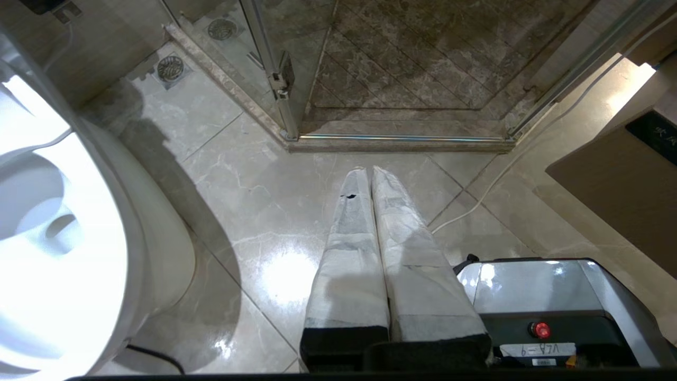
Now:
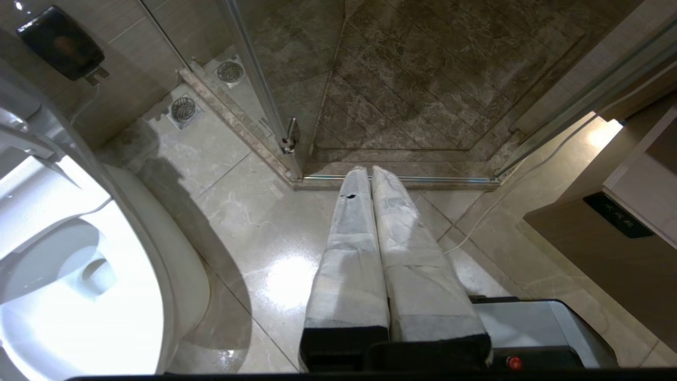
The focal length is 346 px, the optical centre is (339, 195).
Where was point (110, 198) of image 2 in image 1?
[70, 129]
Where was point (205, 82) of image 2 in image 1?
[194, 38]
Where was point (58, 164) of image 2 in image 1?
[6, 85]
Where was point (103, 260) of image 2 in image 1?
[71, 216]
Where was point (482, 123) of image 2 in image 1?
[494, 81]
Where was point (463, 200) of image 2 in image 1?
[474, 162]
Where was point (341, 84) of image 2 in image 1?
[341, 41]
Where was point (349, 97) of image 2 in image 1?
[349, 54]
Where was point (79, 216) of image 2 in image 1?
[34, 149]
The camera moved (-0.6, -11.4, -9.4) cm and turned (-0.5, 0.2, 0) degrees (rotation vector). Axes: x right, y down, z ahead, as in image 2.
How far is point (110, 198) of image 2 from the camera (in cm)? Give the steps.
In image 1: (70, 129)
Lens distortion: small
With the camera's turn undone = (70, 129) rotated by (0.5, -0.2, 0) degrees = (68, 126)
Parallax in y = 126 − 198 = -72 px
Pixels from centre = 126 − 195 = -69 px
Depth = (focal length × move down − pixels from centre × move ahead) ÷ parallax = (346 × (-11.4) − (-69) × (-9.4)) ÷ (-72) = (-3944.4 − 648.6) ÷ (-72) = -4593 ÷ (-72) = 63.8 cm
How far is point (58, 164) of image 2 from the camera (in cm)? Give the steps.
In image 1: (6, 85)
Lens distortion: small
With the camera's turn undone = (6, 85) rotated by (0.5, -0.2, 0) degrees = (3, 81)
Parallax in y = 81 − 164 = -83 px
Pixels from centre = 81 − 195 = -114 px
Depth = (focal length × move down − pixels from centre × move ahead) ÷ parallax = (346 × (-11.4) − (-114) × (-9.4)) ÷ (-83) = (-3944.4 − 1071.6) ÷ (-83) = -5016 ÷ (-83) = 60.4 cm
